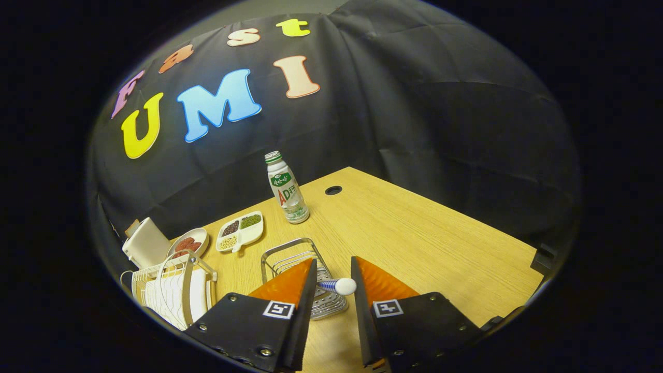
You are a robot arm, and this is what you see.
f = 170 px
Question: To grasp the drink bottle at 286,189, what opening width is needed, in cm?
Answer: approx. 5.7 centimetres

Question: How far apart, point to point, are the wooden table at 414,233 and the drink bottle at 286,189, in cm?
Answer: approx. 27.2 centimetres

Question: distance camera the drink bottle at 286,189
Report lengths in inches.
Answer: approx. 13.8 inches

